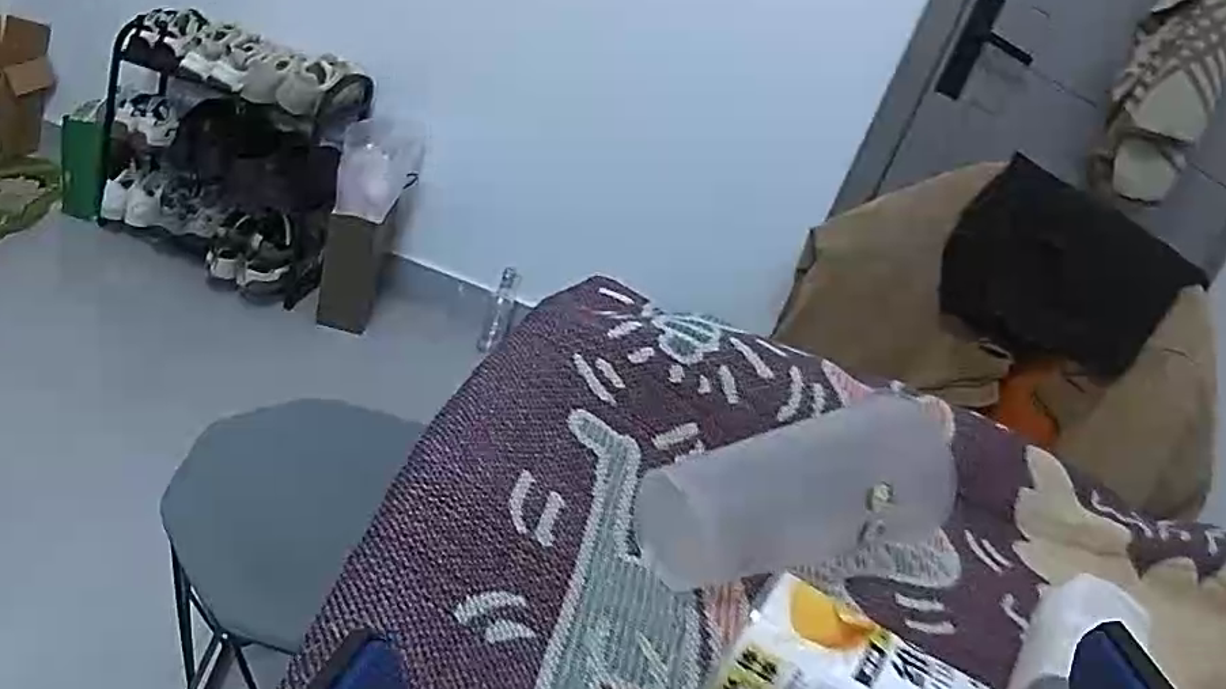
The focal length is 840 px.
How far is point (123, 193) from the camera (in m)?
1.53
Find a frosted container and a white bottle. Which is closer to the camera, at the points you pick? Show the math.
Frosted container: pixel (798, 495), depth ≈ 38.2 cm
White bottle: pixel (828, 685), depth ≈ 28.8 cm
Comparison: 28.8 < 38.2
Closer to the camera: white bottle
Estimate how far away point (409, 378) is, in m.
1.67
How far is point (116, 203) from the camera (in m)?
1.54
